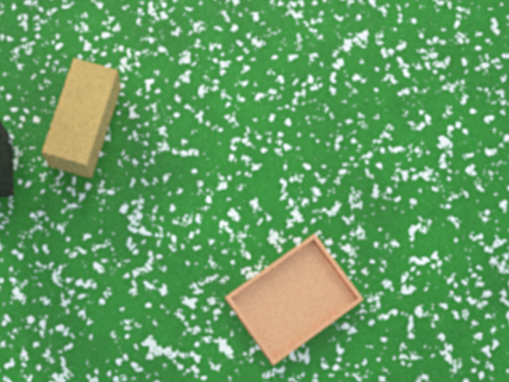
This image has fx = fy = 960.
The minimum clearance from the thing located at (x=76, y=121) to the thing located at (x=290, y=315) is 140 mm.
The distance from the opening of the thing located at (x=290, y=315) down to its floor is 8 mm.
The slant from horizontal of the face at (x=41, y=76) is 0°.
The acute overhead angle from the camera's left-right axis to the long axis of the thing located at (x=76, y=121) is 75°.
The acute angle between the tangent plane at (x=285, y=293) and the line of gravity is 90°.
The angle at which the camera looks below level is 77°.
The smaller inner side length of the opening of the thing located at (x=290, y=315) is 55 mm.
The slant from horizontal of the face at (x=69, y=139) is 0°.
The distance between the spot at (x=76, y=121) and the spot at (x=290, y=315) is 219 mm.
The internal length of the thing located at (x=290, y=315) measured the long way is 78 mm.
